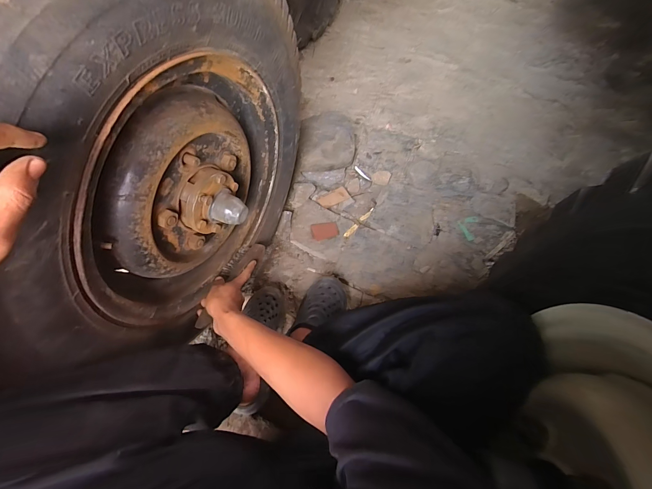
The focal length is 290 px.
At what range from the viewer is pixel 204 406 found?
0.447 metres

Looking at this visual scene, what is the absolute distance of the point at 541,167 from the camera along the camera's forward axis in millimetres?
922

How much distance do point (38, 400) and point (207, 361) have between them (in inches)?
8.74

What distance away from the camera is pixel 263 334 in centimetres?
48.2

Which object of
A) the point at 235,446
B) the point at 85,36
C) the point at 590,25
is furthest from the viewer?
the point at 590,25

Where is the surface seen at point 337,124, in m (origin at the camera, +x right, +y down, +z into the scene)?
(0.034, -0.365, 0.884)

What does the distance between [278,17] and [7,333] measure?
0.532 metres

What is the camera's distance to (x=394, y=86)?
1104mm

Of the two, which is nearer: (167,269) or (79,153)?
(79,153)

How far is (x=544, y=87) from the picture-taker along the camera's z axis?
1047 mm

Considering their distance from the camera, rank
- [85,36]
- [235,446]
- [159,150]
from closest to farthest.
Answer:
[85,36] → [159,150] → [235,446]

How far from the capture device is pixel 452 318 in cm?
39.3

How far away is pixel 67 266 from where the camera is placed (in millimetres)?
305

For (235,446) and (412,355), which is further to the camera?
(235,446)

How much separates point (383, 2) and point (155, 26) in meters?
1.449

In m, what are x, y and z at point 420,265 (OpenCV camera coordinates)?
(0.271, 0.060, 0.832)

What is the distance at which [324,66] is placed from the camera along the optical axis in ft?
3.866

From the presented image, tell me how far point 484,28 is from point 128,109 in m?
1.492

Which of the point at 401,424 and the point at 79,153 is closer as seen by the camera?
the point at 79,153

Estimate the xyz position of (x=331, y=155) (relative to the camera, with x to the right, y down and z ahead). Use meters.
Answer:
(0.016, -0.267, 0.877)

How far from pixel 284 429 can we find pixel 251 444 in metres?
0.147

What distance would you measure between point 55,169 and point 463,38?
1.489 m

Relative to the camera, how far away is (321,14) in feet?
3.624
